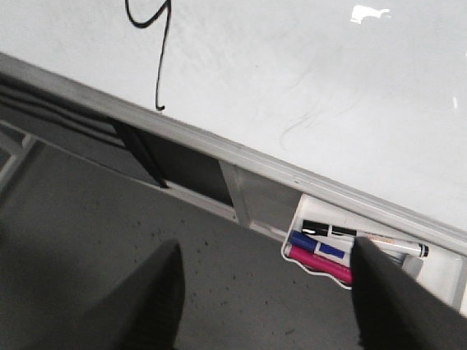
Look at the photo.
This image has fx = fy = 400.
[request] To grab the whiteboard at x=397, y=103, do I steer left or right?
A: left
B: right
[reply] B
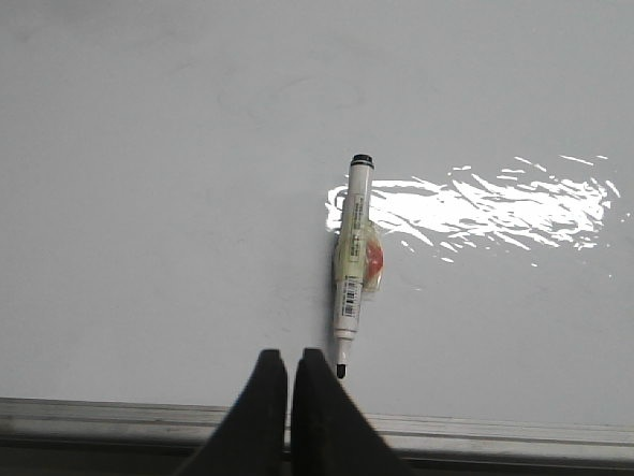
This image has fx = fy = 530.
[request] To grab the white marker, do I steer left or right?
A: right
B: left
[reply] A
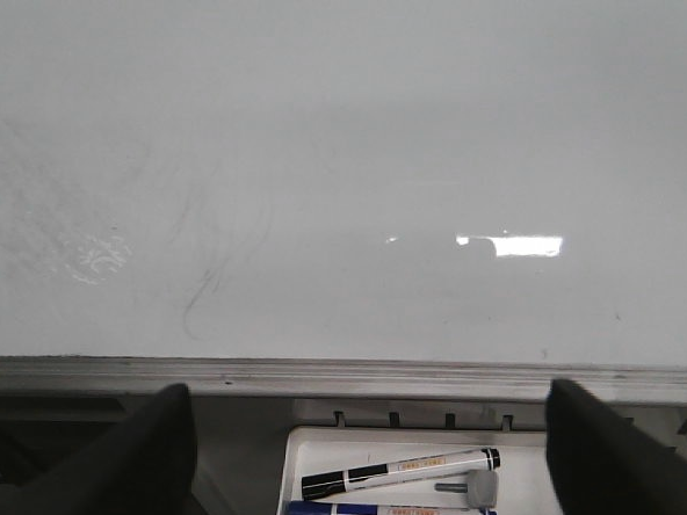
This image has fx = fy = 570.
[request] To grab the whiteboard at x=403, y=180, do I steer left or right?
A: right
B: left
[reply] A
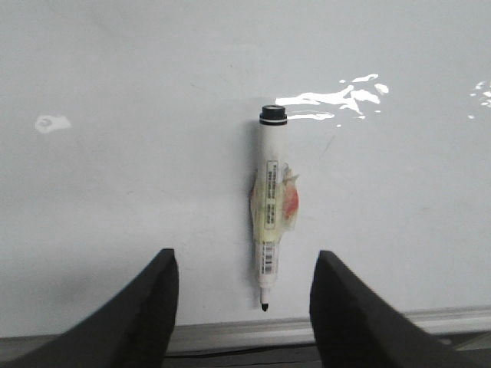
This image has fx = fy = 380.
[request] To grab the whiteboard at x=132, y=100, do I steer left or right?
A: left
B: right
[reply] A
